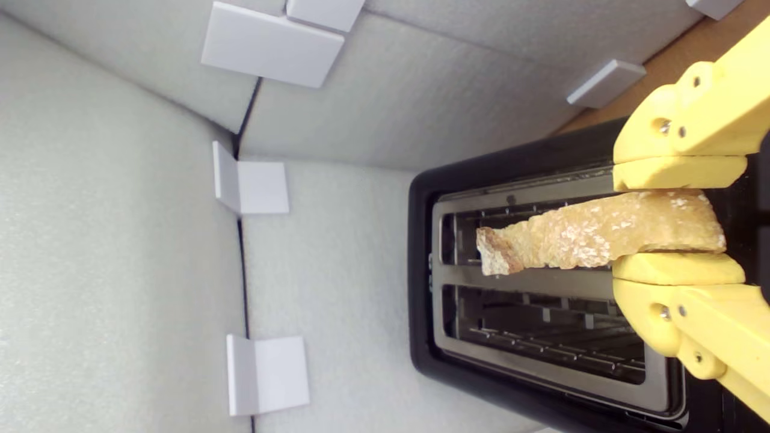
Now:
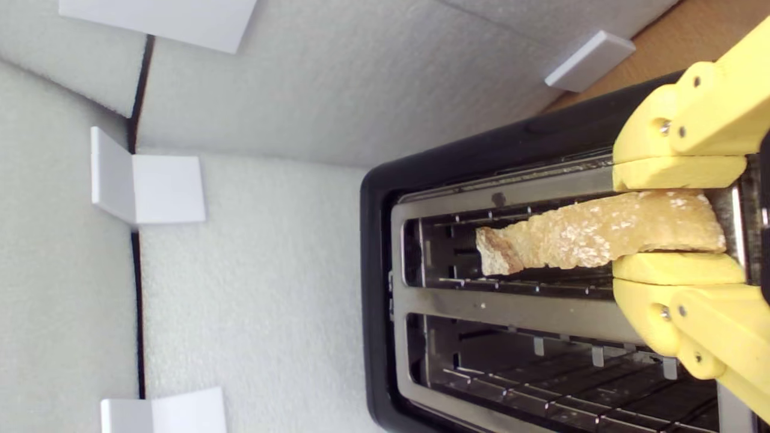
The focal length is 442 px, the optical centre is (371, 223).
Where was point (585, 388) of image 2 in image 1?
[575, 341]
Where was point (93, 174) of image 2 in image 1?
[214, 176]
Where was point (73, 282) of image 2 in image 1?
[206, 252]
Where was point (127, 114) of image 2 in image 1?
[236, 131]
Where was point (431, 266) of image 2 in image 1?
[462, 250]
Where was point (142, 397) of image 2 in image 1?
[248, 338]
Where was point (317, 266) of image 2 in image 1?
[373, 250]
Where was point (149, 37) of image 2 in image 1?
[259, 78]
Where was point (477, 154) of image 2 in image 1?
[497, 166]
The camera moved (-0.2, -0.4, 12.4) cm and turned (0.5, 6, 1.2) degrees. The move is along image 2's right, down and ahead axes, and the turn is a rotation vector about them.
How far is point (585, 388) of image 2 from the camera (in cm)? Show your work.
In image 1: (575, 341)
Lens distortion: small
With the camera's turn undone = (575, 341) rotated by (-0.5, -6, -1.2) degrees = (524, 337)
Disparity in x = 524 - 585 = -61 px
Pixels from centre = 524 - 371 = 153 px
Depth = (focal length × move right - pixels from centre × move ahead) / disparity = (442 × (-0.2) - 153 × 12.4) / (-61) = (-88.4 - 1897.2) / (-61) = -1985.6 / (-61) = 32.6 cm
